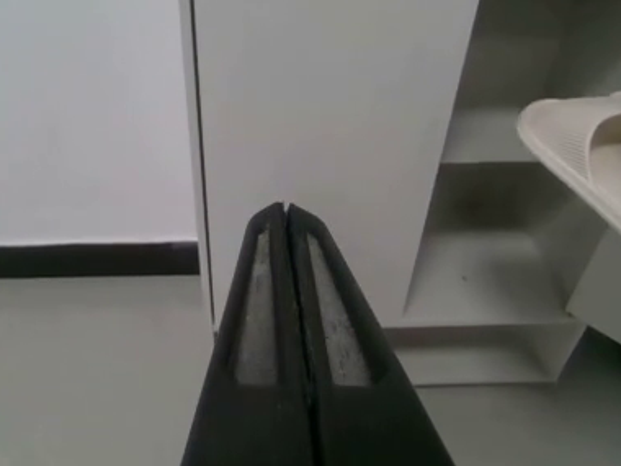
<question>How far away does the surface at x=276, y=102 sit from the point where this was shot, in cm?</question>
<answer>45.8</answer>
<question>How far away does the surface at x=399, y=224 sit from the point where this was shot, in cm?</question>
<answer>55.9</answer>
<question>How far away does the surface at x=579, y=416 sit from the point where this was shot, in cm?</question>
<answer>74.2</answer>
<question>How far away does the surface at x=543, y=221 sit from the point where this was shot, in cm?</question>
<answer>75.0</answer>
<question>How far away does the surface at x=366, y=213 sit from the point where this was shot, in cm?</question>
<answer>54.4</answer>
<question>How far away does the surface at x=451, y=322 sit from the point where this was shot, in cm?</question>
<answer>66.4</answer>
